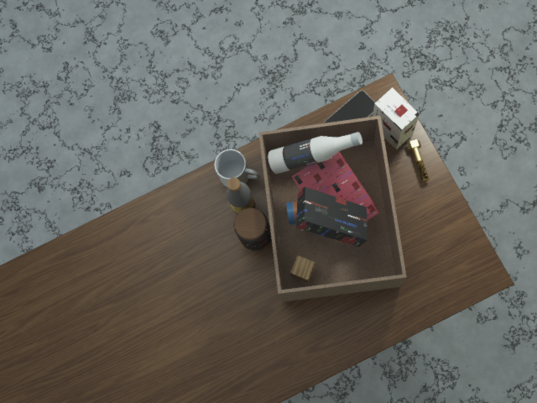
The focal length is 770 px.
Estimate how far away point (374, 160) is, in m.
2.028
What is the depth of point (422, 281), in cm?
194.7
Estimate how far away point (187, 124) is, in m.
2.812
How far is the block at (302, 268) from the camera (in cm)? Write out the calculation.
Actual size ≈ 5.4 cm
Endpoints: (298, 279), (307, 258)
Apparent size = √((307 − 298)² + (279 − 258)²) = 23 px
Distance = focal length × actual size ÷ apparent size = 770 × 5.4 ÷ 23 = 180.8 cm
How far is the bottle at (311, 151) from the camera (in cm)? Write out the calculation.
Actual size ≈ 23.5 cm
Endpoints: (270, 163), (361, 137)
Apparent size = √((361 − 270)² + (163 − 137)²) = 95 px
Distance = focal length × actual size ÷ apparent size = 770 × 23.5 ÷ 95 = 190.5 cm
